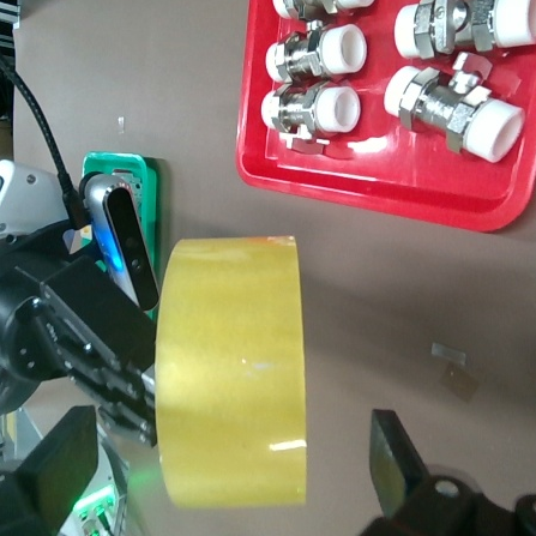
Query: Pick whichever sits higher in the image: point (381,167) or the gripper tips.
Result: In the image, point (381,167) appears higher than the gripper tips.
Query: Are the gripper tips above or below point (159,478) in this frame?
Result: In the frame, the gripper tips are above point (159,478).
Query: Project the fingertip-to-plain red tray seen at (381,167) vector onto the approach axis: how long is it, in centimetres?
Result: 28.1 cm along the approach axis.
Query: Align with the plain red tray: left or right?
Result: My answer: right.
